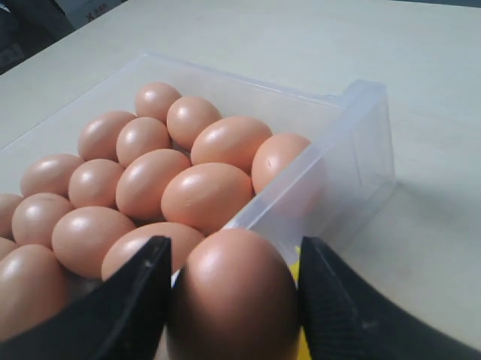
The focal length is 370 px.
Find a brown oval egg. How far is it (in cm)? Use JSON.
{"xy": [233, 293], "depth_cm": 9.7}
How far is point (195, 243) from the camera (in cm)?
19.9
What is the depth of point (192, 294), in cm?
10.0
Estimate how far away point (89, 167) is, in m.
0.271
